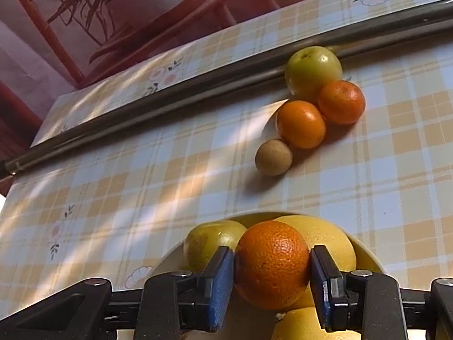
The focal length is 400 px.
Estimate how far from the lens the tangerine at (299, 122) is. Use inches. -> about 11.3 inches
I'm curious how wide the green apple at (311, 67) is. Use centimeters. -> about 4.7 centimeters
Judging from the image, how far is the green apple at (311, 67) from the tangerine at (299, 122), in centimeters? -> about 5.0 centimeters
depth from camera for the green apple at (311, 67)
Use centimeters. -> about 30.4 centimeters
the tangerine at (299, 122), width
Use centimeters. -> about 3.6 centimeters
